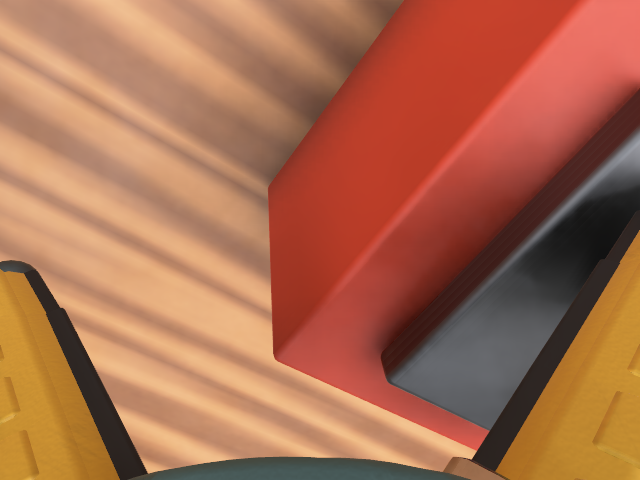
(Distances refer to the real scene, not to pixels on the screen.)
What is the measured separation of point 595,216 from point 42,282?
10.6 cm

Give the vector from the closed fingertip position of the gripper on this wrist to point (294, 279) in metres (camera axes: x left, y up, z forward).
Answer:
(0.009, 0.000, 0.027)

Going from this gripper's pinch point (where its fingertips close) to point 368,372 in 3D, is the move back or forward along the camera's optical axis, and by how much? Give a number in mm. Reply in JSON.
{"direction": "forward", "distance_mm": 21}

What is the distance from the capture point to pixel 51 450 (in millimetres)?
71

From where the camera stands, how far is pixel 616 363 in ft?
0.23

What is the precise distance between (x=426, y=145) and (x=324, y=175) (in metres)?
0.05

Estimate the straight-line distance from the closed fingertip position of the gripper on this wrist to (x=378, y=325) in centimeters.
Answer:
2.0

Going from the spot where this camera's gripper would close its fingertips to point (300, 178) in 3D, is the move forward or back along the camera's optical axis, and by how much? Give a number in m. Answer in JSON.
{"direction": "forward", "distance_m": 0.062}

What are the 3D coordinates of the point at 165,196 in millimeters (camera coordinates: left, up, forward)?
(56, 16, 208)

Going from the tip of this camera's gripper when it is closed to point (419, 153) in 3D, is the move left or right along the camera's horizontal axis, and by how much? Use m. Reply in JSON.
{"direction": "right", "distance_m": 0.019}

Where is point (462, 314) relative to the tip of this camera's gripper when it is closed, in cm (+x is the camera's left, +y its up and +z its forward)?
(-2.7, -0.5, 0.0)

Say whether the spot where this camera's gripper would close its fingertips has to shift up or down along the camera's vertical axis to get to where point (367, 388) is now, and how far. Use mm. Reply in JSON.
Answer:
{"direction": "down", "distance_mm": 27}

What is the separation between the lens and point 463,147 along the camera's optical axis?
0.358ft

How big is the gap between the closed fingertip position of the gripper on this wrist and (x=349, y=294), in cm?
0.9

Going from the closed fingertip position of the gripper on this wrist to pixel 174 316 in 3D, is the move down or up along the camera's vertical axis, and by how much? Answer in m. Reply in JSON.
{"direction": "down", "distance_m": 0.022}

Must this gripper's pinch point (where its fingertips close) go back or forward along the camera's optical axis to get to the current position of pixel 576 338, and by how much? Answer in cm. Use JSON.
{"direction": "back", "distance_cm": 4.0}

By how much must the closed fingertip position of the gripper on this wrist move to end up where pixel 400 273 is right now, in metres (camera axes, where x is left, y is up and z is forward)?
(-0.015, 0.003, 0.006)

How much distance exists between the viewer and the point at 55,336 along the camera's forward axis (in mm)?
94

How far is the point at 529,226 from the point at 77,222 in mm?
163

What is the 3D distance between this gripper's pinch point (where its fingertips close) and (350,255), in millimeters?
11
